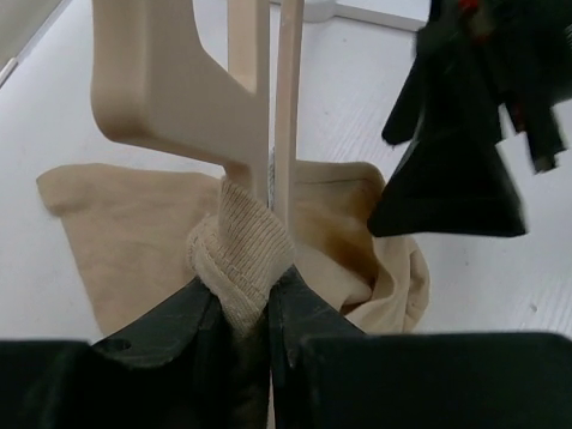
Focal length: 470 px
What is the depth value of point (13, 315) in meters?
0.424
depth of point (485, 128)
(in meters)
0.195
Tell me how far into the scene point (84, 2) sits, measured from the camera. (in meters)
0.538
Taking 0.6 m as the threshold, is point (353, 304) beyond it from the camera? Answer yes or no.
No
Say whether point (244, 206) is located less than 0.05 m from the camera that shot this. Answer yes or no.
No
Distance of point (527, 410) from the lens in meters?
0.031
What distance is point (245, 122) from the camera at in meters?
0.103
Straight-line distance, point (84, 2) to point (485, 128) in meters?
0.517
